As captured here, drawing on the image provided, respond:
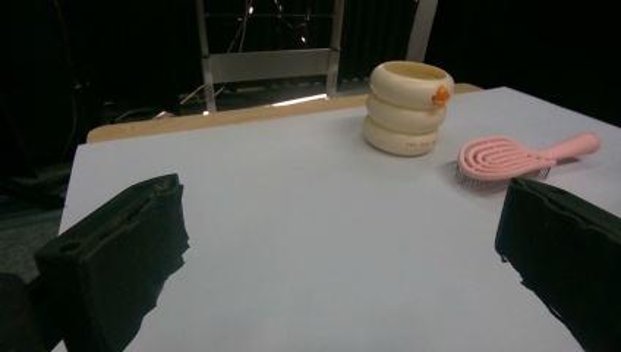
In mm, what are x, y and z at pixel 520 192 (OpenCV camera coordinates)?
(54, 4, 81)

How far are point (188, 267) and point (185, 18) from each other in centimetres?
173.9

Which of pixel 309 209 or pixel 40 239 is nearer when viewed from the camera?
pixel 309 209

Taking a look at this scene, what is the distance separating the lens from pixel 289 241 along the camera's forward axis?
278mm

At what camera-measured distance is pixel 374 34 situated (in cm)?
233.6

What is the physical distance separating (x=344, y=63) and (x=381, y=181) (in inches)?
87.31

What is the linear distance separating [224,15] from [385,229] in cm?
173.1

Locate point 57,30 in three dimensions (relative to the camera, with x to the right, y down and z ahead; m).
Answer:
(-0.923, -0.535, 1.153)

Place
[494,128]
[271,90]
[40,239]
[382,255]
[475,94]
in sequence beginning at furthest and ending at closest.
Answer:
[271,90] > [40,239] > [475,94] > [494,128] > [382,255]

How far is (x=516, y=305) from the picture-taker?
237 millimetres

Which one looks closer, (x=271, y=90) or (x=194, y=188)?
(x=194, y=188)

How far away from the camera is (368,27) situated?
7.499 feet

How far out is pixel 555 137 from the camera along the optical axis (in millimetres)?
496

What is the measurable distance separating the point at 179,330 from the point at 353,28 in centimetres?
238.6

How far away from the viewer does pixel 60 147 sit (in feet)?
4.329

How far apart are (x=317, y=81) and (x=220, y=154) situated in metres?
2.050

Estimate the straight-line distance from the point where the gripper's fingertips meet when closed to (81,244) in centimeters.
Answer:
7.6

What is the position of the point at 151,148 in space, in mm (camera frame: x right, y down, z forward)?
(-195, -34, 389)

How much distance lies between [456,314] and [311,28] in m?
2.058

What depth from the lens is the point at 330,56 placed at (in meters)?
1.905

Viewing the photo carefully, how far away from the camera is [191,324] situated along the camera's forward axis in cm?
20.9

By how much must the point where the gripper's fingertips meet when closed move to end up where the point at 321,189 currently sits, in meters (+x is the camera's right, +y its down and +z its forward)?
(0.002, 0.007, 0.230)

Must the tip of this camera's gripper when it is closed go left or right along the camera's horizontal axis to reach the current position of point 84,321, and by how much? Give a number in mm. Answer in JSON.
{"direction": "left", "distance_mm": 51}

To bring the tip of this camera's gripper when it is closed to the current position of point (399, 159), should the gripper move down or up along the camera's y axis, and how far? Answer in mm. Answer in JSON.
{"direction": "up", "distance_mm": 30}

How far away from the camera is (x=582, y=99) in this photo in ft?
3.673

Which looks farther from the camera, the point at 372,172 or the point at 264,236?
the point at 372,172

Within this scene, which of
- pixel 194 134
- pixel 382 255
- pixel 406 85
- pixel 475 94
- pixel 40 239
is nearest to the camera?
pixel 382 255
